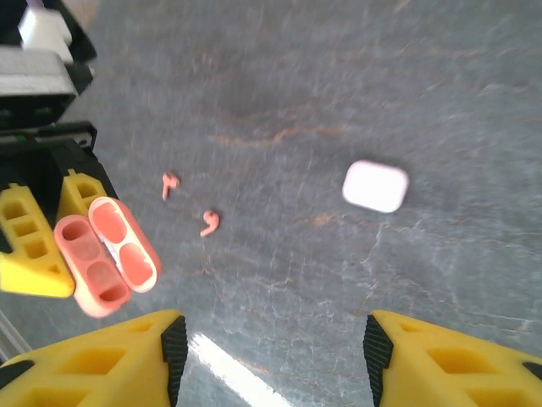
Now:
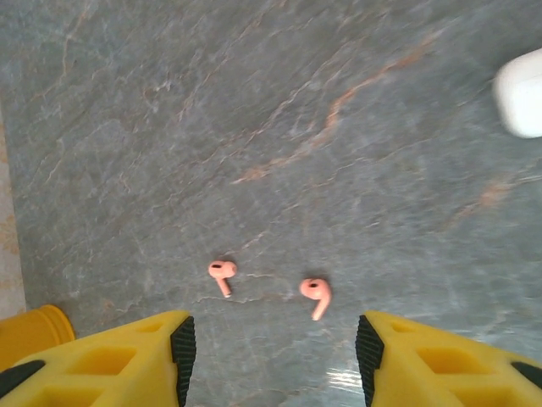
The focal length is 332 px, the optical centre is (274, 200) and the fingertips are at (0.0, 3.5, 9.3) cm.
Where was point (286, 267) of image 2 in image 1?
[205, 200]
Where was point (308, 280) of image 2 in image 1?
[211, 211]
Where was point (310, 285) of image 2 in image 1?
[209, 214]
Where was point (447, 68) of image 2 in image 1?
[341, 147]
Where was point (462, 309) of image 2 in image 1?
[272, 268]
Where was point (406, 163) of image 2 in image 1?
[295, 182]
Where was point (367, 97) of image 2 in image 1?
[299, 137]
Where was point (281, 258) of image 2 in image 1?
[205, 193]
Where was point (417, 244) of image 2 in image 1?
[274, 225]
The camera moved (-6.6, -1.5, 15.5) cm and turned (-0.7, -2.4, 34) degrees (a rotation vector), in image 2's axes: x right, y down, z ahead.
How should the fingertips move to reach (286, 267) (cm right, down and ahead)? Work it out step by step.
Match in image 1: (205, 200)
Lens distortion: small
Corrected for the turn = (205, 200) rotated by (0.7, 2.4, -34) degrees = (229, 230)
Disparity in x = 229 − 286 = -57 px
Pixels from centre = 229 − 274 = -45 px
Depth = (focal length × move right − pixels from centre × move ahead) ÷ disparity = (332 × (-6.6) − (-45) × 15.5) ÷ (-57) = (-2191.2 − (-697.5)) ÷ (-57) = -1493.7 ÷ (-57) = 26.2 cm
Right of the camera = (x − centre x) × depth ÷ focal length = (286 − 274) × 26.2 ÷ 332 = 0.9 cm
Down from the camera = (y − centre y) × depth ÷ focal length = (267 − 200) × 26.2 ÷ 332 = 5.3 cm
Offset = (right, down, depth) − fingertips = (0.9, 5.3, 26.2) − (0.0, 3.5, 9.3) = (0.9, 1.8, 16.9) cm
Is that point where the fingertips would close? no
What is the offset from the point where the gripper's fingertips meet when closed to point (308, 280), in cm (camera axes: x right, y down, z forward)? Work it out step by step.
Match in image 1: (211, 211)
Lens distortion: small
Corrected for the turn = (211, 211) rotated by (0.7, 2.4, -34) degrees = (240, 236)
Disparity in x = 240 − 308 = -68 px
Pixels from centre = 240 − 274 = -34 px
Depth = (focal length × move right − pixels from centre × move ahead) ÷ disparity = (332 × (-6.6) − (-34) × 15.5) ÷ (-68) = (-2191.2 − (-527)) ÷ (-68) = -1664.2 ÷ (-68) = 24.5 cm
Right of the camera = (x − centre x) × depth ÷ focal length = (308 − 274) × 24.5 ÷ 332 = 2.5 cm
Down from the camera = (y − centre y) × depth ÷ focal length = (280 − 200) × 24.5 ÷ 332 = 5.9 cm
Offset = (right, down, depth) − fingertips = (2.5, 5.9, 24.5) − (0.0, 3.5, 9.3) = (2.5, 2.4, 15.2) cm
Is that point where the fingertips would close? no
